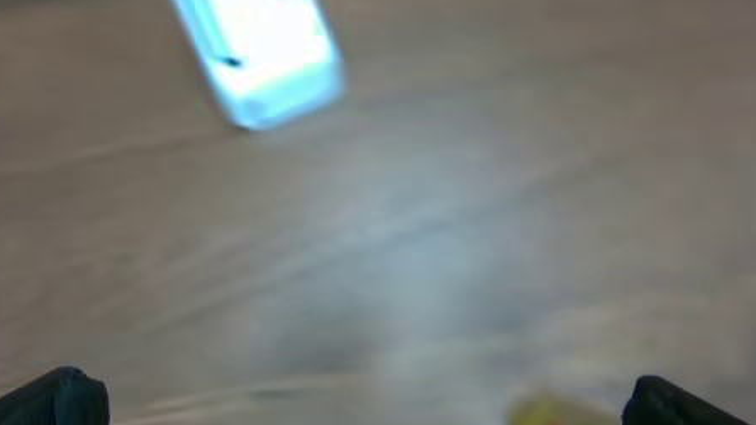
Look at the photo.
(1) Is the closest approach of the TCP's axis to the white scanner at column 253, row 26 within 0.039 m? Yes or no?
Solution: No.
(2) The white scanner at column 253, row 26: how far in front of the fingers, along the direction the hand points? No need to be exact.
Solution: 0.36 m.
